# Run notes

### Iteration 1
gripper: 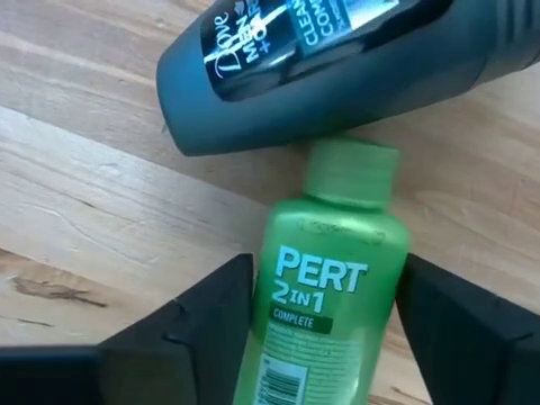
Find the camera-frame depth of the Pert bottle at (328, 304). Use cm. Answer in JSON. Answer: {"value_cm": 9}
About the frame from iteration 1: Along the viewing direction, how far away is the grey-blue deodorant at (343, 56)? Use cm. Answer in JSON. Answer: {"value_cm": 7}
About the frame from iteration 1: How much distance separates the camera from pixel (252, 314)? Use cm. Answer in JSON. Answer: {"value_cm": 9}

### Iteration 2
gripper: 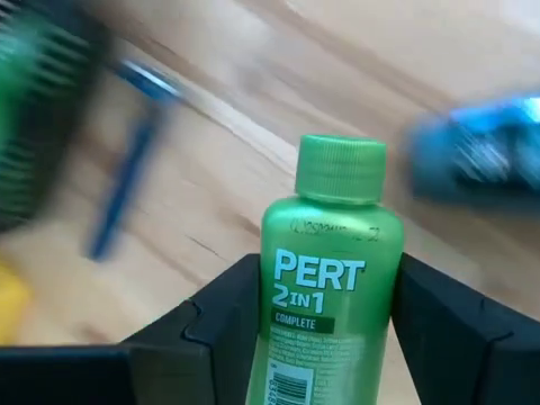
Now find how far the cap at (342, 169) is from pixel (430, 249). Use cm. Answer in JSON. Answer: {"value_cm": 9}
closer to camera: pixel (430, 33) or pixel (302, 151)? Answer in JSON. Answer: {"value": "pixel (302, 151)"}
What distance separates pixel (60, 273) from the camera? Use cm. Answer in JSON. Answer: {"value_cm": 24}
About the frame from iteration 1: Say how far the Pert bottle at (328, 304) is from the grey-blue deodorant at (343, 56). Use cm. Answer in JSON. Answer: {"value_cm": 5}
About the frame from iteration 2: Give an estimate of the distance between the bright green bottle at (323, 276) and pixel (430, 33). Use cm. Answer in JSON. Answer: {"value_cm": 12}

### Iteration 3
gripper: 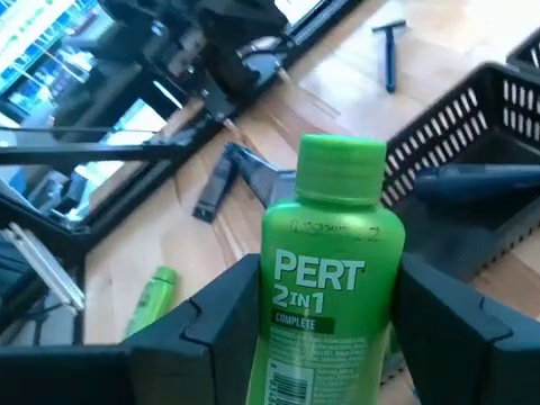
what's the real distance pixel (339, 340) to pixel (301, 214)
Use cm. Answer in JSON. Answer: {"value_cm": 3}
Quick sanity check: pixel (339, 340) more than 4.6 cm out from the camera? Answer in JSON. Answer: {"value": true}

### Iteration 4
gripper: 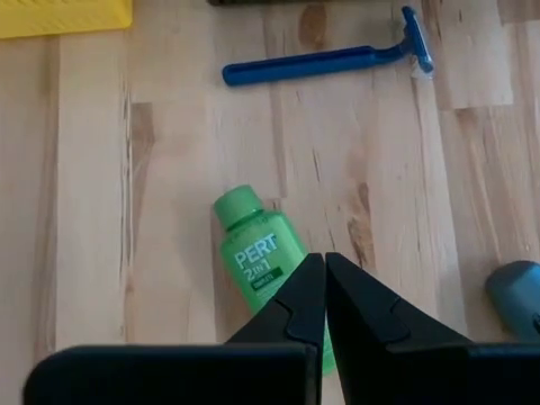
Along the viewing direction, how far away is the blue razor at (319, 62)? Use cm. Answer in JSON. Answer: {"value_cm": 20}
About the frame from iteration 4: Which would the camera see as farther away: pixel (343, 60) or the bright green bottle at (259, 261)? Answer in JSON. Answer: {"value": "pixel (343, 60)"}
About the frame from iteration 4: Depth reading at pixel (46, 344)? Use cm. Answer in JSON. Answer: {"value_cm": 20}
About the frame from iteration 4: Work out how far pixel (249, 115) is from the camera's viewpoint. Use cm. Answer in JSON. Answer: {"value_cm": 21}
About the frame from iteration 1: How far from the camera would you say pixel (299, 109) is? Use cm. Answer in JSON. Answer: {"value_cm": 8}
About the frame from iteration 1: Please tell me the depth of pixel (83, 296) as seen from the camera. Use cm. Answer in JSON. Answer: {"value_cm": 12}
